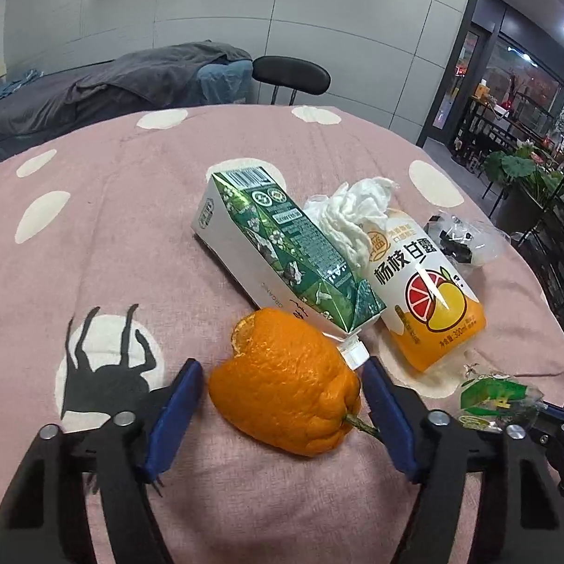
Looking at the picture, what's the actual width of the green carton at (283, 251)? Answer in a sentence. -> From the image, the width of the green carton at (283, 251) is estimated at 56mm.
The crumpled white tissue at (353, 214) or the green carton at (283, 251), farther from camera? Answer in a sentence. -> Given the crumpled white tissue at (353, 214) and the green carton at (283, 251), the farther one from the lens is the crumpled white tissue.
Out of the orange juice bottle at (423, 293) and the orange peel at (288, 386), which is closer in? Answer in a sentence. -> Looking at the orange juice bottle at (423, 293) and the orange peel at (288, 386), what sits nearer the lens is the orange peel.
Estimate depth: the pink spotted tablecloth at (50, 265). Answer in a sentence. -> The pink spotted tablecloth at (50, 265) appears at a camera distance of 156mm.
